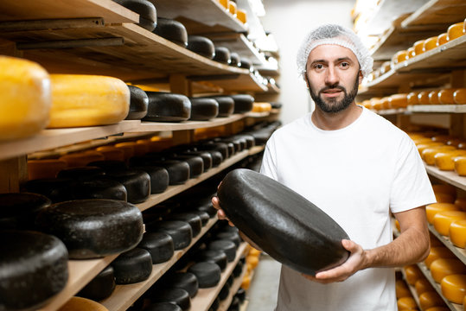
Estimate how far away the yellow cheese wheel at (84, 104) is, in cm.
108.6
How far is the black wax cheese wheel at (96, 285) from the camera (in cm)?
154.9
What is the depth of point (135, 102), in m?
1.560
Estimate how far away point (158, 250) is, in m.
2.031
